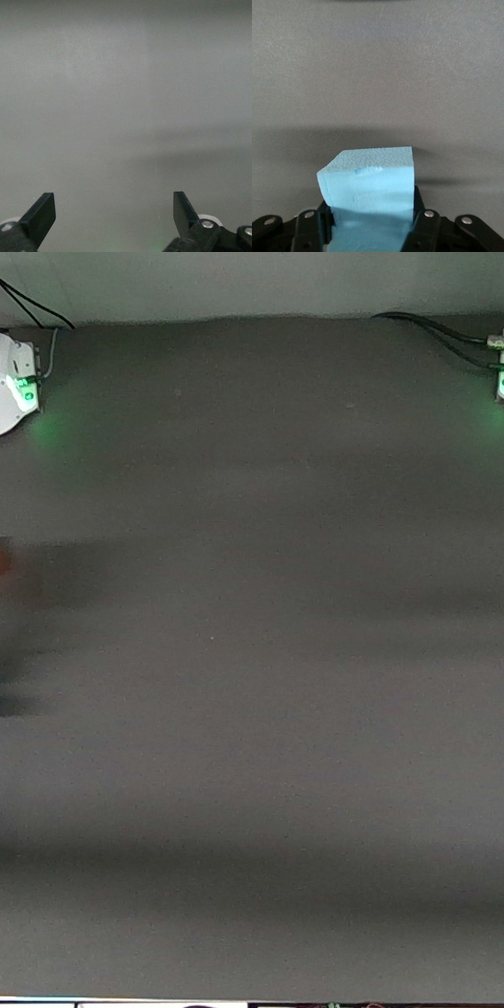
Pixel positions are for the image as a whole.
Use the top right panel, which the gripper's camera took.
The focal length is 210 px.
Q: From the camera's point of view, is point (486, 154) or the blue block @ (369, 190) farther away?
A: Point (486, 154).
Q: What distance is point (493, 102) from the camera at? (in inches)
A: 6.2 in.
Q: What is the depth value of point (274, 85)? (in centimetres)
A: 17.7 cm.
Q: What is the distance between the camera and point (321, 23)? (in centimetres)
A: 16.5 cm.
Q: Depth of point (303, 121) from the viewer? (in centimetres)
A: 17.9 cm.
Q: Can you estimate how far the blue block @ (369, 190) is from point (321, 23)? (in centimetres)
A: 13.4 cm.
